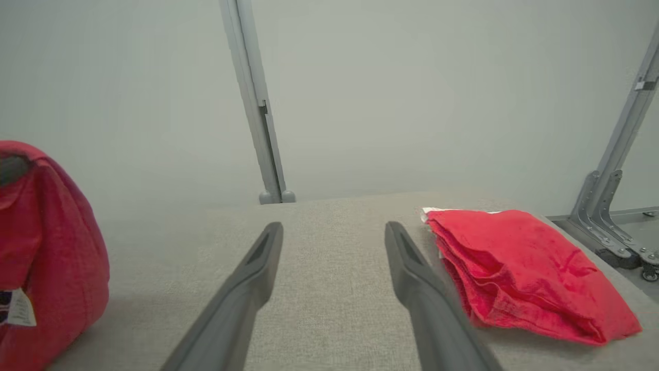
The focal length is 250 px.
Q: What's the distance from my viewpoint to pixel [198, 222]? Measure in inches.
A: About 16.7 inches from the camera.
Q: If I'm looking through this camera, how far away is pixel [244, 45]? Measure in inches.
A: It's roughly 24.2 inches from the lens.
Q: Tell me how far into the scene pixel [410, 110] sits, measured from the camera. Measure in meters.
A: Estimated at 0.670 meters.
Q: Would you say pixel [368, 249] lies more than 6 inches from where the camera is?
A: Yes.
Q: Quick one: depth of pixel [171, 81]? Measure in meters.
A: I'd estimate 0.648 meters.
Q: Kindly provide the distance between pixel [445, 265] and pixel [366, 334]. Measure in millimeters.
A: It's about 120 millimeters.
